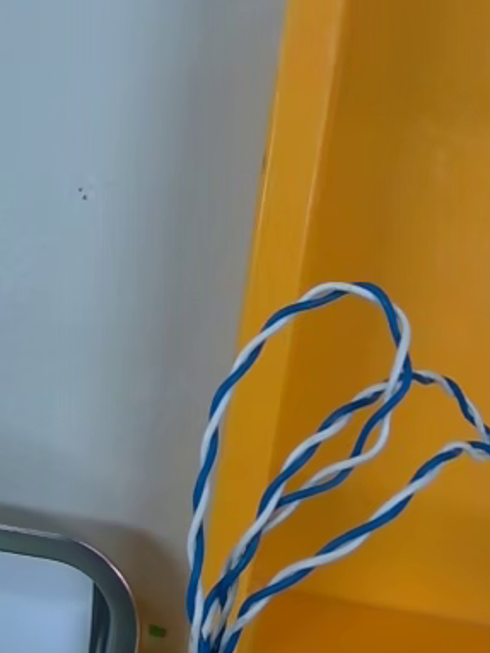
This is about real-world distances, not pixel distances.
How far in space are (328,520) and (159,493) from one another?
0.072 m

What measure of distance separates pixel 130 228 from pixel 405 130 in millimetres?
111

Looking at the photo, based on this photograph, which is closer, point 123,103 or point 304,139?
point 304,139

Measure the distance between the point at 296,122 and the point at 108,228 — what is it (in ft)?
0.335

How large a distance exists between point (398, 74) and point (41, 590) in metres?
0.258

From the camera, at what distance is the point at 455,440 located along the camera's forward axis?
0.273 meters

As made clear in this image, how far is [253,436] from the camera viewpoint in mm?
210

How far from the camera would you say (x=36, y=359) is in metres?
0.279

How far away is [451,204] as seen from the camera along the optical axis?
264 mm

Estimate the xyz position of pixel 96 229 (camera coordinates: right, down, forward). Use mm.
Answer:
(-60, -38, 272)

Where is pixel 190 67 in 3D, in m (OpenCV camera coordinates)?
(-0.021, -0.098, 0.265)

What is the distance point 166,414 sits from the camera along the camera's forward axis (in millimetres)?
279

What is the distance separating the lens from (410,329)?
0.269 metres

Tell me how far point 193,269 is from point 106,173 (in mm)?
51

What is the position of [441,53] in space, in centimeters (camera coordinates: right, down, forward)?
(7.1, -9.9, 25.9)

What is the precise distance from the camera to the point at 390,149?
26.4 centimetres

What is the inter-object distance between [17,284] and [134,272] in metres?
0.049

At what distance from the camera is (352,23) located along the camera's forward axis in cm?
26.0

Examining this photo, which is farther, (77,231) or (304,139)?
(77,231)

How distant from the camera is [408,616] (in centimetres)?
27.9

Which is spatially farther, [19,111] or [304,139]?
[19,111]
